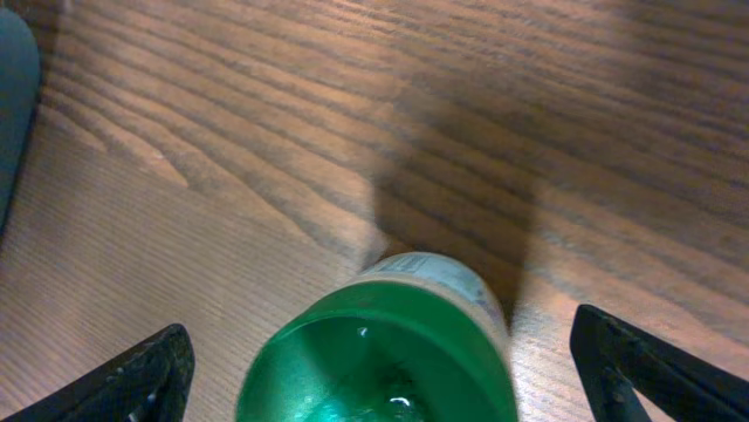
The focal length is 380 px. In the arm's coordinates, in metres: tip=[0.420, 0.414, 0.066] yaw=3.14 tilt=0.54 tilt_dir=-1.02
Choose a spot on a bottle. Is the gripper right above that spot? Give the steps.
Bottle: at (389, 355)
Where the gripper would land: (370, 349)
Error right in the picture: about 0.009 m
Error up in the picture: about 0.005 m
Picture right, in the arm's axes = (cos(yaw), sin(yaw)) = (cos(3.14), sin(3.14)) = (-1.000, 0.002)
Picture up, in the arm's axes = (-sin(yaw), cos(yaw)) = (-0.002, -1.000)
Move = error right * picture right + error up * picture up = 0.009 * (-1.000, 0.002) + 0.005 * (-0.002, -1.000) = (-0.009, -0.005) m
Goal = tip + move = (0.420, 0.414) + (-0.009, -0.005) = (0.411, 0.409) m
Distance to move = sqrt((-0.009)^2 + (-0.005)^2) = 0.010 m
Lined up (within 0.02 m)? 0.010 < 0.02, so yes
